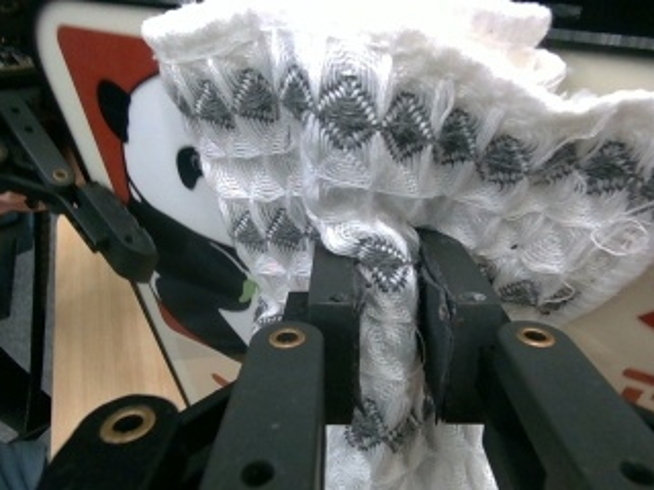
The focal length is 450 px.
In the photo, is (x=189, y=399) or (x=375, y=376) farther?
(x=189, y=399)

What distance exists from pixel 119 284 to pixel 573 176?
0.44 meters

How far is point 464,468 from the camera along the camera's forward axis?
0.10 m

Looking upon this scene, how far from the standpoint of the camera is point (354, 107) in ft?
0.25

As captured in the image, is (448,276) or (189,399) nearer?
(448,276)

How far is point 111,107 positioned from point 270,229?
83 millimetres

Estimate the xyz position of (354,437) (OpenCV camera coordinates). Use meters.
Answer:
(0.006, 0.038, 0.087)

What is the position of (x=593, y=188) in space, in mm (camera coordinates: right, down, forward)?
(48, -10, 77)

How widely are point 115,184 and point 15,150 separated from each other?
4.5cm

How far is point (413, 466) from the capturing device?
0.299 ft

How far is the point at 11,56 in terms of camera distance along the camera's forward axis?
185mm

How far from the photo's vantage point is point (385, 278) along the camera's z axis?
0.08m

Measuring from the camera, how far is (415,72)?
0.235 ft

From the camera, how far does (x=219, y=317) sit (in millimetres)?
194

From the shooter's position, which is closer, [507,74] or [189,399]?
[507,74]

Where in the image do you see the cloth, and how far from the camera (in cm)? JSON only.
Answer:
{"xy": [446, 154], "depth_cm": 7.9}

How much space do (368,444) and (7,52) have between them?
0.21 metres

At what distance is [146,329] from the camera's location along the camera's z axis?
405 millimetres
